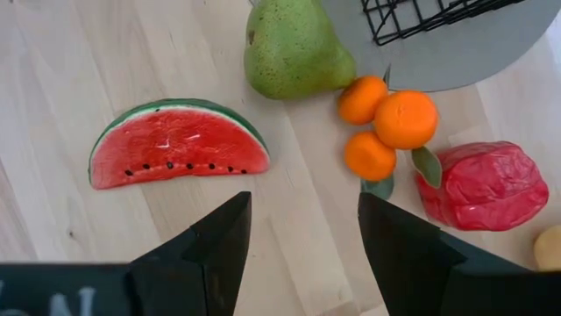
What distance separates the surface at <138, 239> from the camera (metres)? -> 0.232 m
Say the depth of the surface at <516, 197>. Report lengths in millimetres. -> 194 mm
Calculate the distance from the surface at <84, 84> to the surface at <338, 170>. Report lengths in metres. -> 0.229 m
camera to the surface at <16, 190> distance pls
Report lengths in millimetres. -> 223 mm
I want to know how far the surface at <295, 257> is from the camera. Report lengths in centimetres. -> 24.7 cm
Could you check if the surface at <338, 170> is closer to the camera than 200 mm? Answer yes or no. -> no
